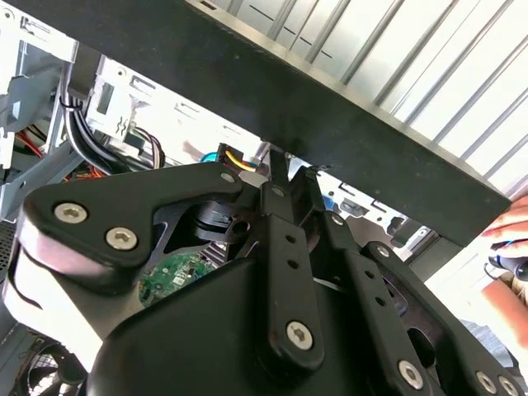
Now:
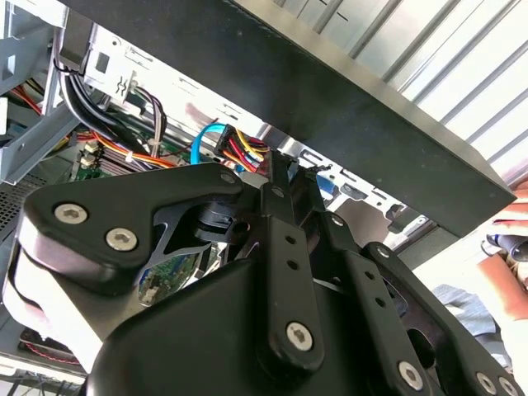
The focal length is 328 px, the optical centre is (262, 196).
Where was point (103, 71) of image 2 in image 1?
[104, 112]
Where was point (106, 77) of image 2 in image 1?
[107, 119]
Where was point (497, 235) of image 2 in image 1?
[498, 256]
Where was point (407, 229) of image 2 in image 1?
[410, 243]
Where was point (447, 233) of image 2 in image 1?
[450, 243]
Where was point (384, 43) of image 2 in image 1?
[367, 76]
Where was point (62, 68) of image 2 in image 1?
[67, 104]
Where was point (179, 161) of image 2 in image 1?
hidden
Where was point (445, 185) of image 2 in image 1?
[442, 192]
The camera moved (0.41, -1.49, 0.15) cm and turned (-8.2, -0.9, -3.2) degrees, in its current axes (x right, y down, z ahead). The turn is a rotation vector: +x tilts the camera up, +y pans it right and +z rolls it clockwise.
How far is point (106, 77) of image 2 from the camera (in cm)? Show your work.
Same point in image 1: (107, 119)
Lens distortion: small
With the camera's turn undone = (107, 119) rotated by (8.2, 0.9, 3.2) degrees = (112, 59)
Shift in y = 59 - 77 = -18 px
Pixels from centre = 59 - 196 = -137 px
Depth = (focal length × move down - pixels from centre × move ahead) / shift = (328 × (-1.49) - (-137) × 0.15) / (-18) = (-488.72 - (-20.55)) / (-18) = -468.17 / (-18) = 26.0 cm
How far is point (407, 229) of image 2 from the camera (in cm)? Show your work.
Same point in image 1: (410, 243)
Lens distortion: small
With the camera's turn undone = (410, 243) rotated by (8.2, 0.9, 3.2) degrees = (413, 204)
Shift in y = 204 - 229 = -25 px
Pixels from centre = 204 - 196 = 8 px
Depth = (focal length × move down - pixels from centre × move ahead) / shift = (328 × (-1.49) - 8 × 0.15) / (-25) = (-488.72 - 1.2) / (-25) = -489.92 / (-25) = 19.6 cm
